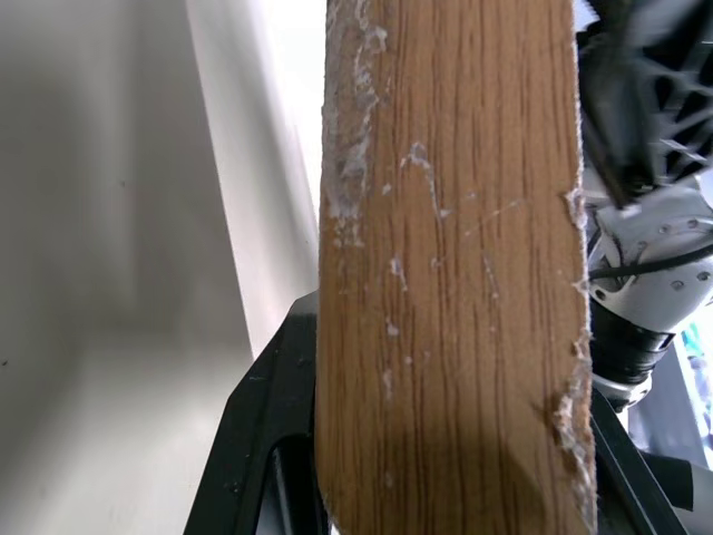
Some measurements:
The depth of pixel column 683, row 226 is 23.0 cm.
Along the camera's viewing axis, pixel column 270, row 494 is 6.1 cm out.
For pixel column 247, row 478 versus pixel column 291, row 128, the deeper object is pixel column 291, row 128.
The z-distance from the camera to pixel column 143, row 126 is 13.0 cm.
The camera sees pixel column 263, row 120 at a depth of 23.1 cm.
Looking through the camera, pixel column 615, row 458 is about 6.5 cm away.
